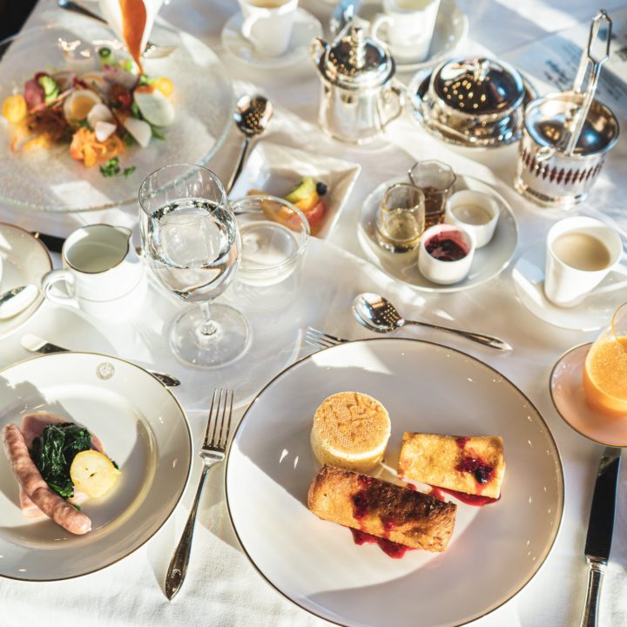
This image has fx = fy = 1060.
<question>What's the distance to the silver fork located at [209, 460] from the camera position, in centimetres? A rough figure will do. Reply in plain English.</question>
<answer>It's 87 cm away.</answer>
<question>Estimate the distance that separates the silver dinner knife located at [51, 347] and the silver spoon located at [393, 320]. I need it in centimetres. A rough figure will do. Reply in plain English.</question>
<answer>Just about 31 cm.</answer>
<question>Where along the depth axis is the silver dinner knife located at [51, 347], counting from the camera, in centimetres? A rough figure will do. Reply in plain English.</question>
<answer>It's about 95 cm away.</answer>
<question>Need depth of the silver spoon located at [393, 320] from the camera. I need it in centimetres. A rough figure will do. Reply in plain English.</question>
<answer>96 cm.</answer>
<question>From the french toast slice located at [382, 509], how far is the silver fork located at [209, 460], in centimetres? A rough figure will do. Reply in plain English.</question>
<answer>It's about 15 cm.</answer>
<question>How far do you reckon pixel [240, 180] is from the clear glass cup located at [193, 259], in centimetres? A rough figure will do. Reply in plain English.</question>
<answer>Approximately 18 cm.</answer>
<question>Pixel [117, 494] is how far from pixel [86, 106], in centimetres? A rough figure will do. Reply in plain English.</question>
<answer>That's roughly 43 cm.</answer>
